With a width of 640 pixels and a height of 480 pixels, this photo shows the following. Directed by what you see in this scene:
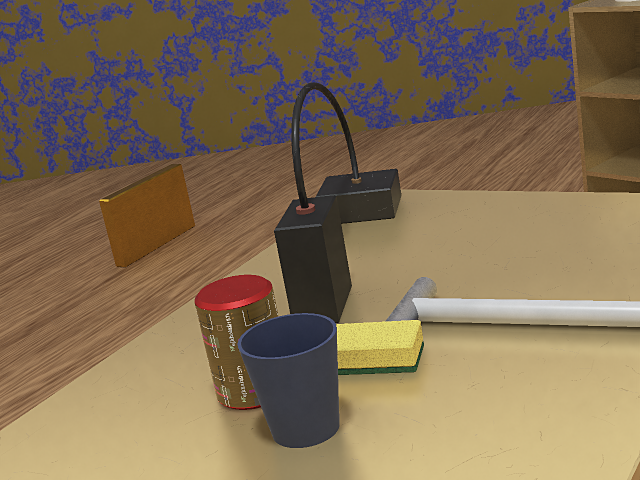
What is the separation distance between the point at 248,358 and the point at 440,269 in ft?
1.330

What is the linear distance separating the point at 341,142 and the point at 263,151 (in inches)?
13.90

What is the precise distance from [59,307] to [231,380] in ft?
7.124

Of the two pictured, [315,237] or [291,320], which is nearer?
[291,320]

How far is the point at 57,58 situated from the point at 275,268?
3.412 m

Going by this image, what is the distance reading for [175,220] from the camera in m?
3.396

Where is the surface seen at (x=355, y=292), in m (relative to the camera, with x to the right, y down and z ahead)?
(0.041, 0.061, 1.145)

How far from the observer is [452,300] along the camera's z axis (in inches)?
40.04

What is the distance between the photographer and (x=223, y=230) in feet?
11.133

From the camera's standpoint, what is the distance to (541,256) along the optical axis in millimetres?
1151

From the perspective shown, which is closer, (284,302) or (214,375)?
(214,375)

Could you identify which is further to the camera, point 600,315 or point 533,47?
point 533,47

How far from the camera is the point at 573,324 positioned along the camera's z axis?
3.167ft

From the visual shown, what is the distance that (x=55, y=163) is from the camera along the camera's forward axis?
4554 millimetres

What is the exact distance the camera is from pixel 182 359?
3.461ft

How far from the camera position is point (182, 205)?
3424 mm

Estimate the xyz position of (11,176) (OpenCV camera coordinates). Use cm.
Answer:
(-143.6, -29.6, 459.6)
